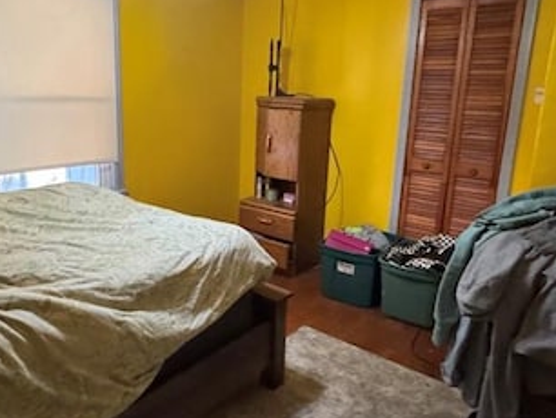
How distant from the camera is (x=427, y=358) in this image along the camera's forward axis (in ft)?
8.49

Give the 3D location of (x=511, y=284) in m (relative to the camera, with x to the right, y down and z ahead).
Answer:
(0.73, 0.24, 1.53)

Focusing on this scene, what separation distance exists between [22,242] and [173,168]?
201 cm

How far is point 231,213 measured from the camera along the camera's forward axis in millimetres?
4490

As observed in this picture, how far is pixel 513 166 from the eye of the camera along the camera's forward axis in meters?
3.08

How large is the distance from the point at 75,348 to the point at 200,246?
27.4 inches

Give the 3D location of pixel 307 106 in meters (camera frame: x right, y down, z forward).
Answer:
(0.20, -0.77, 3.42)

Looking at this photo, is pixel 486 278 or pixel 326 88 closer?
pixel 486 278

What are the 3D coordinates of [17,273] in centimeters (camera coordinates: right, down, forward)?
(-90, 22, 150)

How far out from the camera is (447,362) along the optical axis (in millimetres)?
1718

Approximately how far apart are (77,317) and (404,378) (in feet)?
5.59

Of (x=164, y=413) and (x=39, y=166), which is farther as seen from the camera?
(x=39, y=166)

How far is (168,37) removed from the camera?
137 inches

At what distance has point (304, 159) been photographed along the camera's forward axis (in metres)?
3.52

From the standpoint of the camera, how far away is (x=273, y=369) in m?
2.20

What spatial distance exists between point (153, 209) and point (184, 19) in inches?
75.3

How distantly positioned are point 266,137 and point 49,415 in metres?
2.71

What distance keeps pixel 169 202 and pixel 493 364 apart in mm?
2826

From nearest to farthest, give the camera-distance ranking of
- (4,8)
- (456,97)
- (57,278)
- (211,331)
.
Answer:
1. (57,278)
2. (211,331)
3. (4,8)
4. (456,97)

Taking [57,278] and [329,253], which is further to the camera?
[329,253]

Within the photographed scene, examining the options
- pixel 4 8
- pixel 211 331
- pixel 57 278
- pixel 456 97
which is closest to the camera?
pixel 57 278

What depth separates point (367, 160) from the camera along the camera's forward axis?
3.67 m

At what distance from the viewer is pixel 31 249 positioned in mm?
1751
